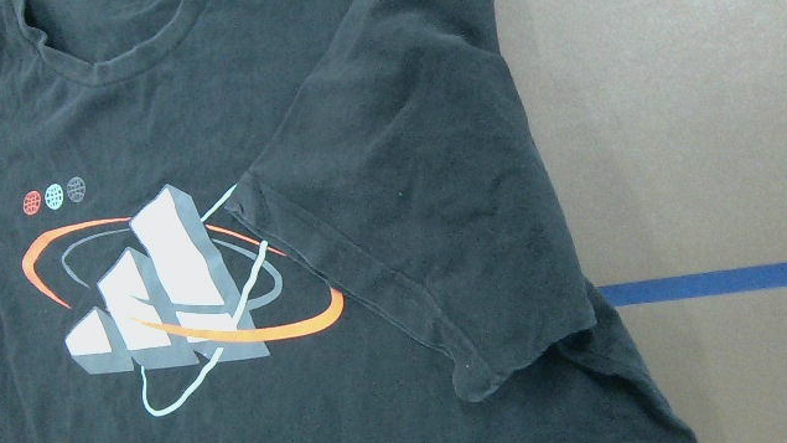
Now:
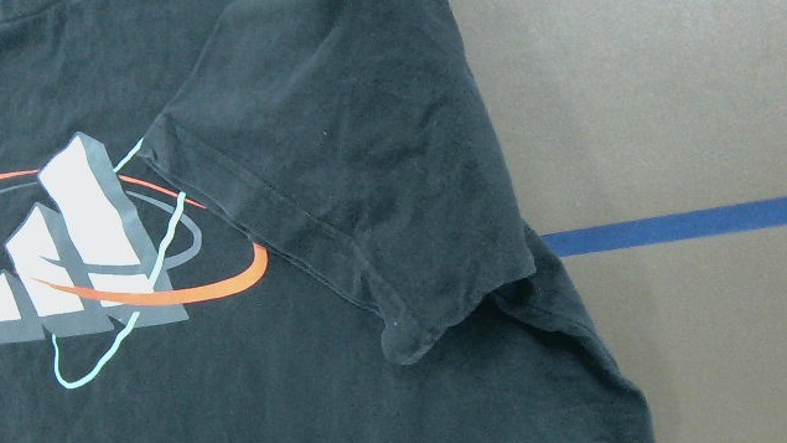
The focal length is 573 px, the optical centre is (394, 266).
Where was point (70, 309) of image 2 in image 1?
[157, 344]
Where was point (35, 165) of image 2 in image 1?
[126, 214]
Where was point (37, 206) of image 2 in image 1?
[129, 250]
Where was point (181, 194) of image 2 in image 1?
[263, 242]
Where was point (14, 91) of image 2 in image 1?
[107, 146]
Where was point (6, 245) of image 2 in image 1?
[99, 284]
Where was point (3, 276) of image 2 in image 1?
[94, 312]
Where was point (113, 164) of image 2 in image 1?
[200, 214]
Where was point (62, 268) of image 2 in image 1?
[151, 307]
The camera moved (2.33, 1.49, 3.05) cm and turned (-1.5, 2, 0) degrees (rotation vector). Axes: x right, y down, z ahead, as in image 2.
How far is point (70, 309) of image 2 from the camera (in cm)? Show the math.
In image 1: (157, 344)
Lens distortion: small
With the camera's turn undone = (157, 344) rotated by (1.5, -2, 0) degrees = (134, 330)
Parallax in x = 134 - 70 = 64 px
Pixels from centre = 134 - 394 = -260 px
Depth = (focal length × move right - pixels from centre × move ahead) / parallax = (573 × 2.33 - (-260) × 3.05) / 64 = (1335.09 - (-793)) / 64 = 2128.09 / 64 = 33.3 cm
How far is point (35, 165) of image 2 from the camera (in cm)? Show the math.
In image 1: (126, 214)
Lens distortion: small
With the camera's turn undone = (126, 214) rotated by (1.5, -2, 0) degrees = (100, 198)
Parallax in x = 100 - 35 = 65 px
Pixels from centre = 100 - 394 = -294 px
Depth = (focal length × move right - pixels from centre × move ahead) / parallax = (573 × 2.33 - (-294) × 3.05) / 65 = (1335.09 - (-896.7)) / 65 = 2231.79 / 65 = 34.3 cm
